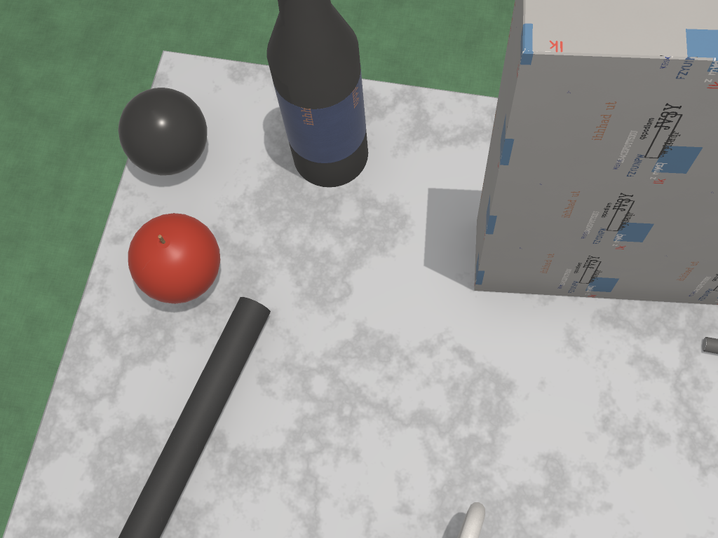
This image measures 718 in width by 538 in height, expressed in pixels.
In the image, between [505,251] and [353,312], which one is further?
[353,312]

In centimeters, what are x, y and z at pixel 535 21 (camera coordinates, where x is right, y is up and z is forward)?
(7.5, 10.6, 37.3)

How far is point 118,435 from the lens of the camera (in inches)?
24.44

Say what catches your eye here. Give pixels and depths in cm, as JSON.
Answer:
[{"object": "ball", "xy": [163, 131], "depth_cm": 63.8}]

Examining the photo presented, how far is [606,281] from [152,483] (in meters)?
0.338

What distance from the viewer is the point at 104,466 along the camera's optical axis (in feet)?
2.013

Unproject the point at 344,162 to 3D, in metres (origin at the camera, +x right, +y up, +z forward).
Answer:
(-0.011, 0.079, 0.652)

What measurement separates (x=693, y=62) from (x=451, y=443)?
1.073 feet

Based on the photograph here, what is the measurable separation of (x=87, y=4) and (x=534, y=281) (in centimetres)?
145.5

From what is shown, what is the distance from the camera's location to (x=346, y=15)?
1.738m

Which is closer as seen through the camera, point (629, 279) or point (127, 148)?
point (629, 279)

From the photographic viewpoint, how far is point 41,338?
1.525 meters

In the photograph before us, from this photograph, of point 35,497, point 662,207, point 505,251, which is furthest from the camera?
point 35,497

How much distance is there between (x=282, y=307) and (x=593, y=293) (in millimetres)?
227

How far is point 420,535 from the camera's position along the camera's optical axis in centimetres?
58.5

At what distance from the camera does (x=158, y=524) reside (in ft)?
1.894

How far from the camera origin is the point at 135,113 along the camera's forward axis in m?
0.642

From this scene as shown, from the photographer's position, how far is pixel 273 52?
55.1 centimetres
